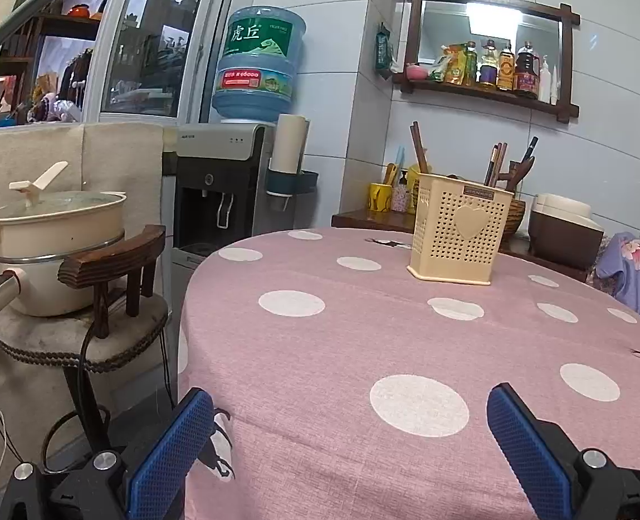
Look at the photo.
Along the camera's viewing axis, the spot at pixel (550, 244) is 30.4 in out.
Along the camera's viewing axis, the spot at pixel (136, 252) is 18.0 in out.
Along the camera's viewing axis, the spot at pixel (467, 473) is 5.8 in out.
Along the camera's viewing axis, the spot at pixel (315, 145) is 43.4 in out.
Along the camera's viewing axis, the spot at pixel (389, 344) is 11.4 in out.
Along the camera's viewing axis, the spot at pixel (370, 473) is 5.9 in out.
